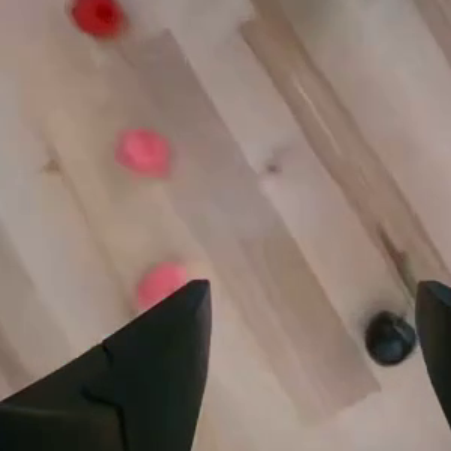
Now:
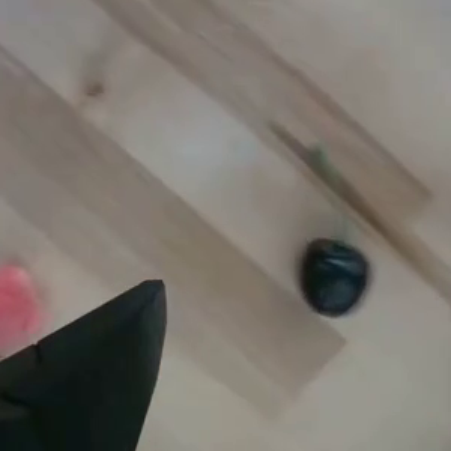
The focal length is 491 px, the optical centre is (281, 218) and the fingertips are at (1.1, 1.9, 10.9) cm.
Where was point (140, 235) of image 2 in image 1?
[267, 271]
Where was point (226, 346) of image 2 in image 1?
[298, 367]
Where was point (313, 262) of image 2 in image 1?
[380, 325]
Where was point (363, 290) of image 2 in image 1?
[408, 353]
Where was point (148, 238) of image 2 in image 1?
[271, 275]
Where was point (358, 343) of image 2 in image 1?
[388, 391]
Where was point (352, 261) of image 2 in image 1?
[407, 332]
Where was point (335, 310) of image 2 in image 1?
[385, 361]
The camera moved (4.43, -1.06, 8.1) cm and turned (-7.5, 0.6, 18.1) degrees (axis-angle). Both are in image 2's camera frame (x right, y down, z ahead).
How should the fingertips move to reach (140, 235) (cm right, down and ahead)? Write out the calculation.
In image 1: (267, 271)
Lens distortion: small
Corrected for the turn = (267, 271) rotated by (7.5, -0.6, -18.1) degrees = (269, 210)
Disparity in x = 269 - 140 = 129 px
Pixels from centre = 269 - 281 = -12 px
Depth = (focal length * move right - pixels from centre * move ahead) / disparity = (491 * 4.43 - (-12) * 8.1) / 129 = (2175.13 - (-97.2)) / 129 = 2272.33 / 129 = 17.6 cm
Right of the camera = (x - centre x) * depth / focal length = (140 - 281) * 17.6 / 491 = -5.1 cm
Down from the camera = (y - centre y) * depth / focal length = (235 - 218) * 17.6 / 491 = 0.6 cm
Offset = (right, down, depth) - fingertips = (-5.1, 0.6, 17.6) - (1.1, 1.9, 10.9) = (-6.2, -1.3, 6.7) cm
Would closing now pinch that exact spot? no
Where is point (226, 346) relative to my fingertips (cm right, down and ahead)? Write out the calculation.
In image 1: (298, 367)
Lens distortion: small
Corrected for the turn = (298, 367) rotated by (7.5, -0.6, -18.1) degrees = (327, 289)
Disparity in x = 327 - 226 = 101 px
Pixels from centre = 327 - 281 = 46 px
Depth = (focal length * move right - pixels from centre * move ahead) / disparity = (491 * 4.43 - 46 * 8.1) / 101 = (2175.13 - 372.6) / 101 = 1802.53 / 101 = 17.8 cm
Right of the camera = (x - centre x) * depth / focal length = (226 - 281) * 17.8 / 491 = -2.0 cm
Down from the camera = (y - centre y) * depth / focal length = (346 - 218) * 17.8 / 491 = 4.6 cm
Offset = (right, down, depth) - fingertips = (-2.0, 4.6, 17.8) - (1.1, 1.9, 10.9) = (-3.1, 2.7, 6.9) cm
Would closing now pinch that exact spot? no
